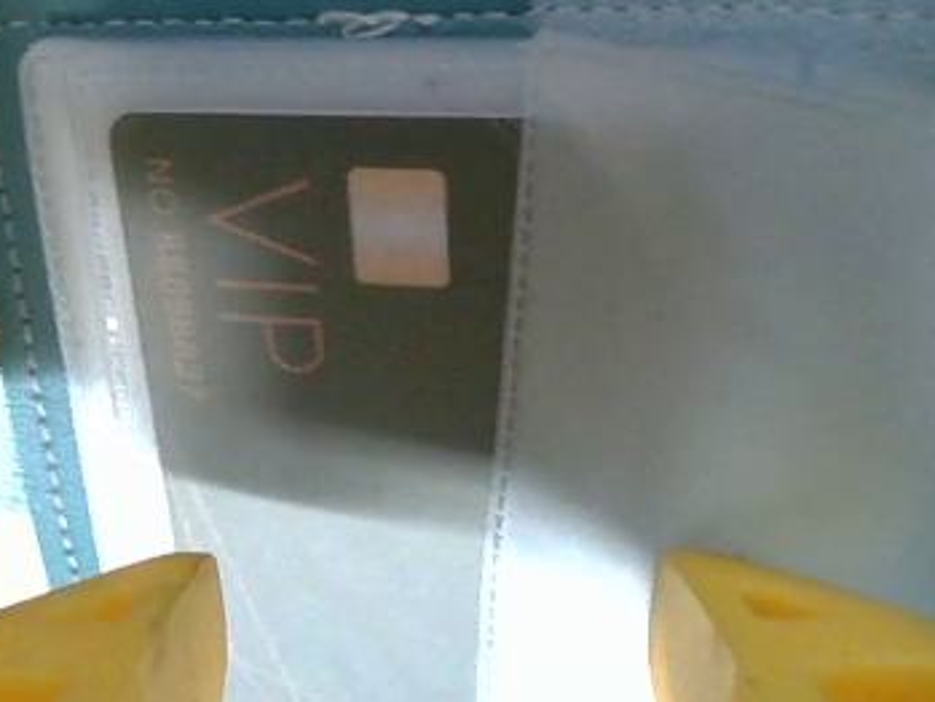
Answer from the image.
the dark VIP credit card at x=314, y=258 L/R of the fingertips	Left.
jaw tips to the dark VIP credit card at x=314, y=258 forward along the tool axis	0.6 inches.
